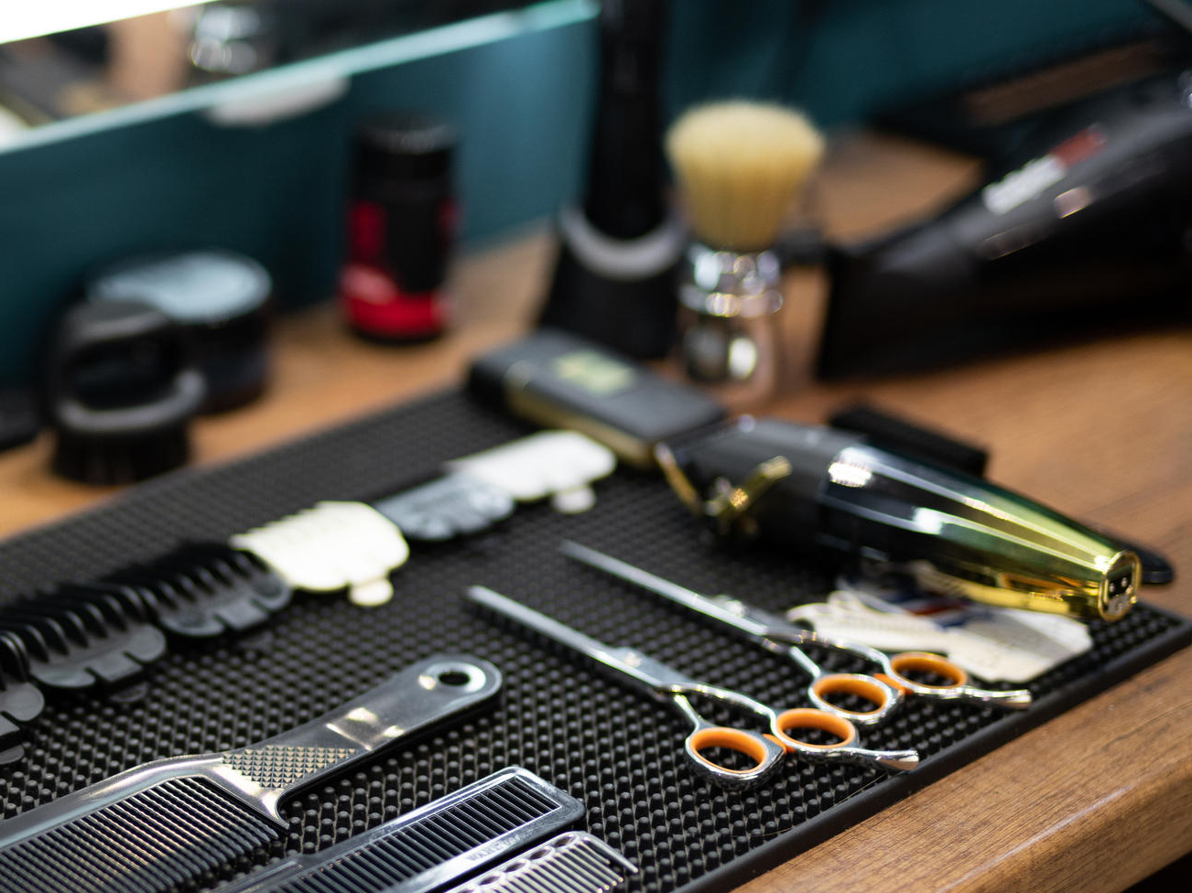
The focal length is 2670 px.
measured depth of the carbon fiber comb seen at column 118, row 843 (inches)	26.5
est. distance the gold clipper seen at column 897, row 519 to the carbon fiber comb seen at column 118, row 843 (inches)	9.9
